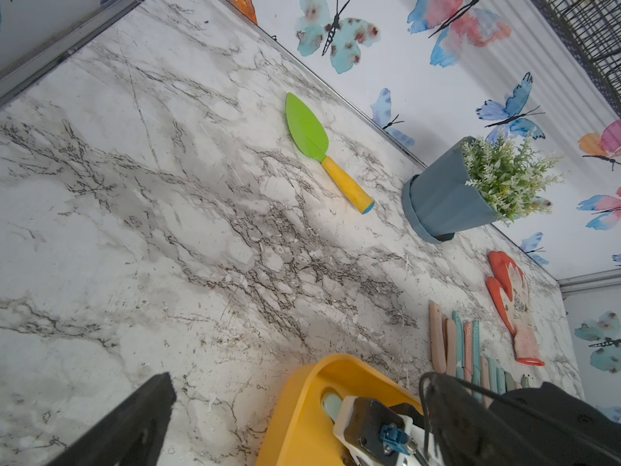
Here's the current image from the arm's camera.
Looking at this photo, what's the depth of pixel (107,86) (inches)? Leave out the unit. 11.0
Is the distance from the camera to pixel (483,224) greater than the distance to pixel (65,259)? Yep
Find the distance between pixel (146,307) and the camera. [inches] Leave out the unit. 9.1
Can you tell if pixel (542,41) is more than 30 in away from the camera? Nope
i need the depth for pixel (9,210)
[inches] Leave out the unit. 8.0
